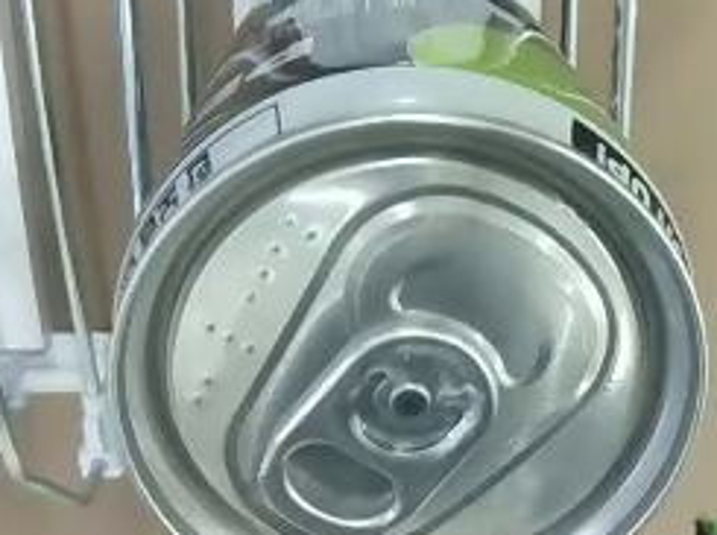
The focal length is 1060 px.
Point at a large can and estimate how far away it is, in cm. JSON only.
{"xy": [411, 358], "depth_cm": 9.2}
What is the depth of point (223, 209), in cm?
8.8
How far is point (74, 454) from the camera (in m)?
0.28
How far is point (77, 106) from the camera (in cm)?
23.2
